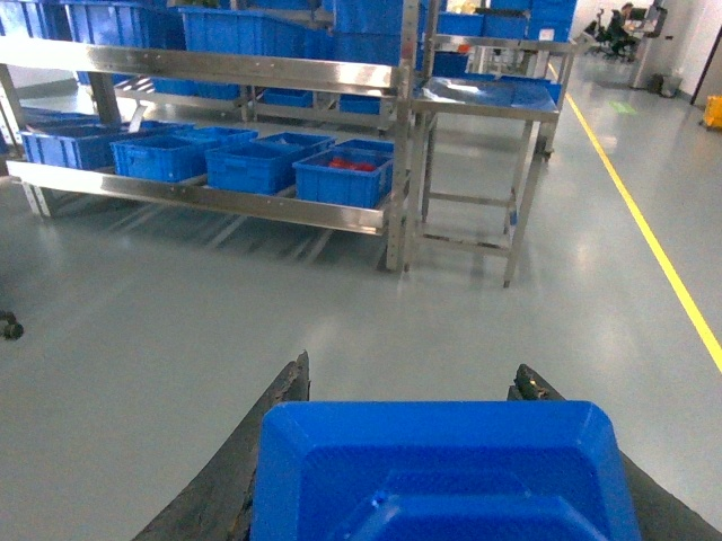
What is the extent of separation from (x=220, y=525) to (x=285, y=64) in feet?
6.001

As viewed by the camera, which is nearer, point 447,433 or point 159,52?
point 447,433

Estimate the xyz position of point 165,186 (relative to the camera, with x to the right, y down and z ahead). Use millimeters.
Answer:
(-930, -431, 2044)

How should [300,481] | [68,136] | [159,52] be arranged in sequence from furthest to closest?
1. [68,136]
2. [159,52]
3. [300,481]

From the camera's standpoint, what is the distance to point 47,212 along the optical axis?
2492 mm

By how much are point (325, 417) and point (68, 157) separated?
2.573 m

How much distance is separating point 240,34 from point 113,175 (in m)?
0.908

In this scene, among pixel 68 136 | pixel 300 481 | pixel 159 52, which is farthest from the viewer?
pixel 68 136

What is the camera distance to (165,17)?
181.5 centimetres

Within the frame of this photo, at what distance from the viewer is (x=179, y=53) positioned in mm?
1724

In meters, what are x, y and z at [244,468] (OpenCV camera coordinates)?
(-0.019, 0.028, 0.067)

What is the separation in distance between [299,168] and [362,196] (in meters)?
0.288

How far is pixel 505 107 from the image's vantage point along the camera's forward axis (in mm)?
1710

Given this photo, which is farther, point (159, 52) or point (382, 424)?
point (159, 52)

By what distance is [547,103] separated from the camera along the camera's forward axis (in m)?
1.810

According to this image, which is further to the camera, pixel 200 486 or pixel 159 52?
pixel 159 52

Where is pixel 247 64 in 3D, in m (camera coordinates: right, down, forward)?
(-0.465, -0.813, 1.692)

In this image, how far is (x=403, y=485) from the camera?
6.0 centimetres

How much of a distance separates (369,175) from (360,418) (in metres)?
1.820

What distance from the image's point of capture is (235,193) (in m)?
1.979

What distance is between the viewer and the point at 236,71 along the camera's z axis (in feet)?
5.622

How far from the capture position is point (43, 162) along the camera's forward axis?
7.182 feet
